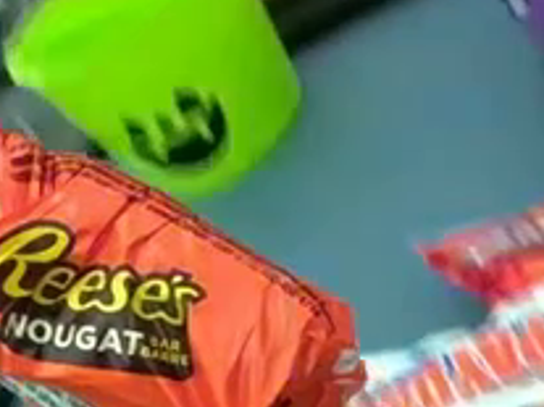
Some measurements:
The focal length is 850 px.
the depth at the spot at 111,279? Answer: 0.106 metres
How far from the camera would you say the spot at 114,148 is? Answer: 0.470 metres
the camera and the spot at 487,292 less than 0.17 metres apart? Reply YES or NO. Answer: NO
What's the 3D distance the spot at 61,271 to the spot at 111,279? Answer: 0.007 metres
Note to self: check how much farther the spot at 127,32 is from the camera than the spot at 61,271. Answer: 0.305 metres
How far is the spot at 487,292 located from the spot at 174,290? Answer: 0.216 metres
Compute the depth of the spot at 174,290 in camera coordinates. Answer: 0.105 metres
